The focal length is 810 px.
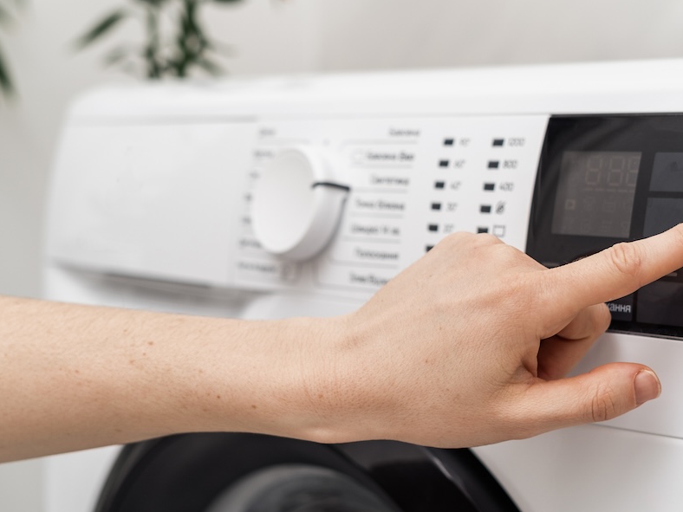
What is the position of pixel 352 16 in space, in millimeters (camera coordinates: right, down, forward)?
(13, -275, 938)

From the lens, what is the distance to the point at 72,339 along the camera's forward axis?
1.39ft

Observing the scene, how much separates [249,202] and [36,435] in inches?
7.0

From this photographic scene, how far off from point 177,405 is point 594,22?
18.5 inches

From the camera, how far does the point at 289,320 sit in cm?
39

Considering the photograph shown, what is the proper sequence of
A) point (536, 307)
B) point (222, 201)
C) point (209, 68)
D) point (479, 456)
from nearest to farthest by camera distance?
point (536, 307), point (479, 456), point (222, 201), point (209, 68)

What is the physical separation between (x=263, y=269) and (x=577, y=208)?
0.21 meters

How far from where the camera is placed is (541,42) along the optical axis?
2.33 feet

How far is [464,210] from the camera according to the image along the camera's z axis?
0.40 m

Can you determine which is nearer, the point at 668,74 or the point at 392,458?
the point at 668,74

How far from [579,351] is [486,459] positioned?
8 cm

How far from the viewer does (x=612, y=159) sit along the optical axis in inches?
14.0

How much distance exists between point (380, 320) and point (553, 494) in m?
0.11

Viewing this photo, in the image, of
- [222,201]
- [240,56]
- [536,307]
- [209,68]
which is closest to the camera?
[536,307]

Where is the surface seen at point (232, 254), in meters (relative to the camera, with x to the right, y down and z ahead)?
(-0.07, 0.00, 0.51)

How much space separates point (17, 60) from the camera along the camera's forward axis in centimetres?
112

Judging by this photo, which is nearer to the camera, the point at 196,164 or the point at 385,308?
the point at 385,308

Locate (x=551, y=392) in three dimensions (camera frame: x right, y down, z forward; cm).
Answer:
(9, 6, 32)

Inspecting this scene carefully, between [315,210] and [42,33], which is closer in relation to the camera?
[315,210]

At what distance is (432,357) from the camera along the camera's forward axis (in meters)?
0.33

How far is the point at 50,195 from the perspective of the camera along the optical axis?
26.0 inches

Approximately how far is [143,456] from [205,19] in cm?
70

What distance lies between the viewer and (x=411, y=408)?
34 cm
